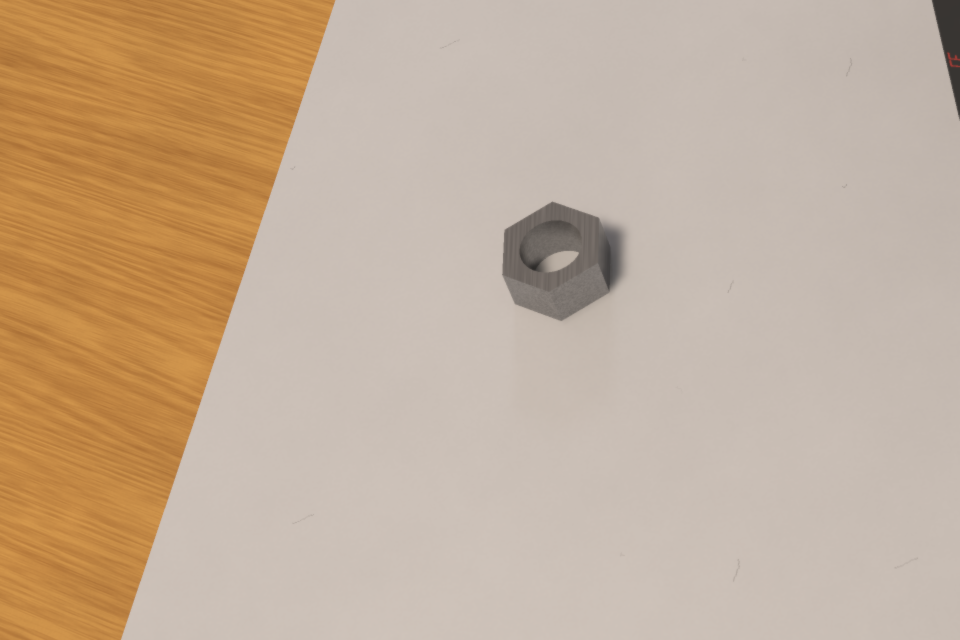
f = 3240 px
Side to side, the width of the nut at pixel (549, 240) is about 2.2 cm.
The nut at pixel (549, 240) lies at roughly 64.2 cm from the camera.
